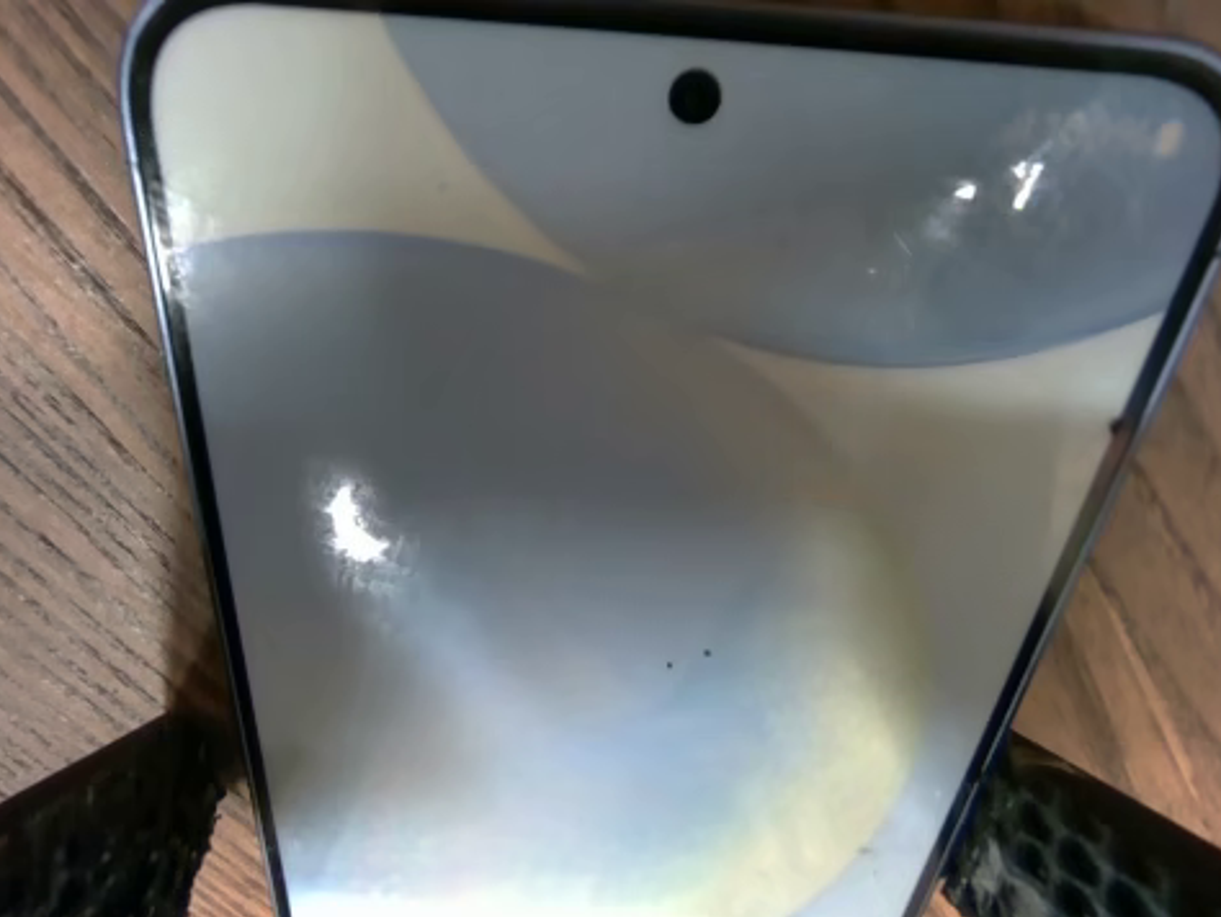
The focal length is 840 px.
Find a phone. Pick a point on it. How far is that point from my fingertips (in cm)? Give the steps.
Where the fingertips would meet: pixel (578, 761), depth ≈ 9.5 cm
Phone: pixel (678, 300), depth ≈ 6.3 cm
Forward = object depth - fingertip depth = 6.3 - 9.5 = -3.2 cm
Right of the fingertips ≈ 0.8 cm
Down from the fingertips ≈ -4.6 cm
Straight-line distance = √(forward² + right² + down²) = √((-3.2)² + 0.8² + (-4.6)²) = 5.7 cm
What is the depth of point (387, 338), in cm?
6.6
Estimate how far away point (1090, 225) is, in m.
0.060
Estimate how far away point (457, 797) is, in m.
0.091
